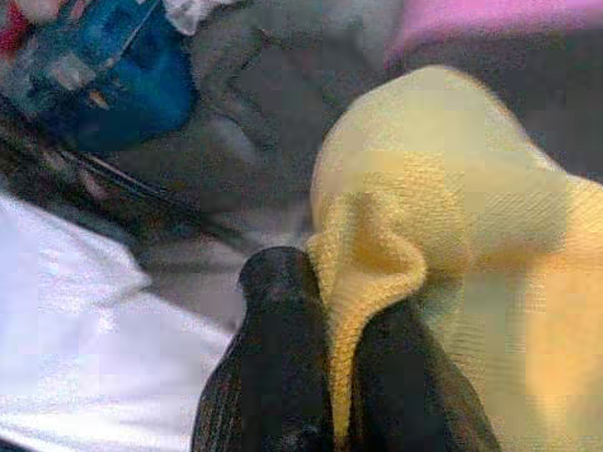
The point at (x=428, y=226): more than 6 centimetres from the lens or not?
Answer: Yep
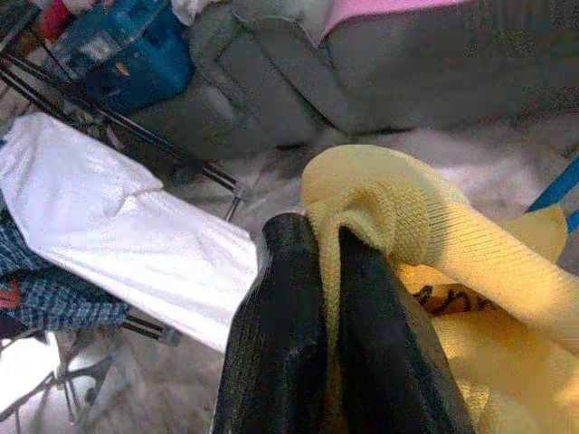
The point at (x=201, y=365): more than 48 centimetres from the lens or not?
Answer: Yep
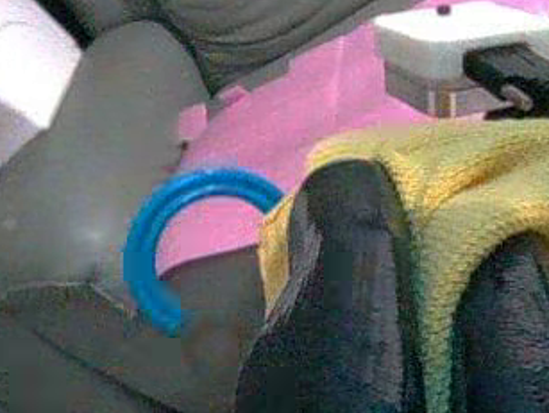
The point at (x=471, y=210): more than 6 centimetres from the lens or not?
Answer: Yep
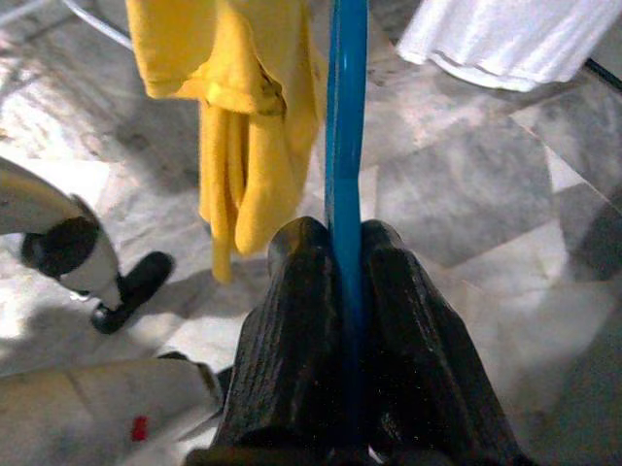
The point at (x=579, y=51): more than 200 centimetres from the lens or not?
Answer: Nope
